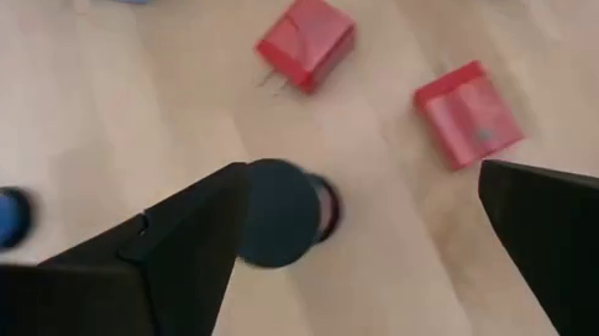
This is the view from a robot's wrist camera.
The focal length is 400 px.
- In this picture, how far from the camera is the red charger block @ x=306, y=41 (cm)?
- 26.6 centimetres
- In this picture, how far from the camera is the dark round cap @ x=282, y=219 (cm)?
- 17.0 centimetres
- gripper aperture needed for the red charger block @ x=306, y=41 (cm)?
- 5.6 centimetres
